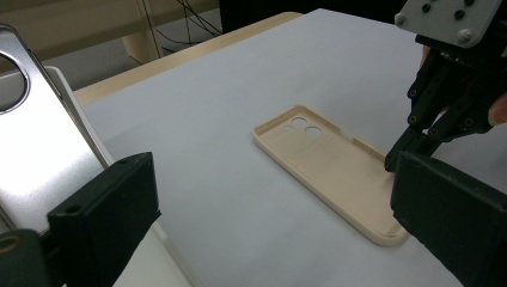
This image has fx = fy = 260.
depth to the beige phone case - 24.6 cm.
